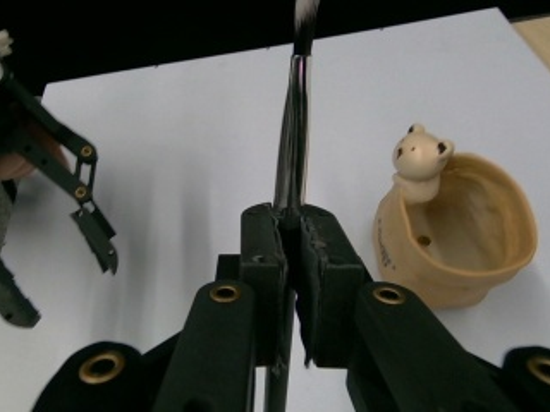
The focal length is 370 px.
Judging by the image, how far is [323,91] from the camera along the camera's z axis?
1.200ft

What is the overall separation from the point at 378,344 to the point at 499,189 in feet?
0.638

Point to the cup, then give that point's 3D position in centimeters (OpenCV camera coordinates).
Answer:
(466, 249), at (12.4, 2.9, 25.2)

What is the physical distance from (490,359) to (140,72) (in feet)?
1.328

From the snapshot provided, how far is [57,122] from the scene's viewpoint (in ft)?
0.617

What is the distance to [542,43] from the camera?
409 millimetres

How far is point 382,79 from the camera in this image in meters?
0.367

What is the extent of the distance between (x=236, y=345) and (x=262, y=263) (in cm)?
2.3

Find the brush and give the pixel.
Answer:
(296, 129)

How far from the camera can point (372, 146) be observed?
0.326 meters

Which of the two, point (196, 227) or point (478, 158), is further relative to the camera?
point (196, 227)

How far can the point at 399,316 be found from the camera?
0.065 meters

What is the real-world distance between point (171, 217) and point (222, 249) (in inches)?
2.18

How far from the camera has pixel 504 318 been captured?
24.6 cm

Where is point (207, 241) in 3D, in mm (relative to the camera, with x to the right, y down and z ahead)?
(-53, 28, 289)

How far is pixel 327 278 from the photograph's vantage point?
0.076m

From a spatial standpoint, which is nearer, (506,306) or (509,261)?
(509,261)

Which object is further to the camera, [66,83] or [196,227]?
[66,83]

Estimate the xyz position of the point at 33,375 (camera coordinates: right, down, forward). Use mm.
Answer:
(-167, 117, 244)
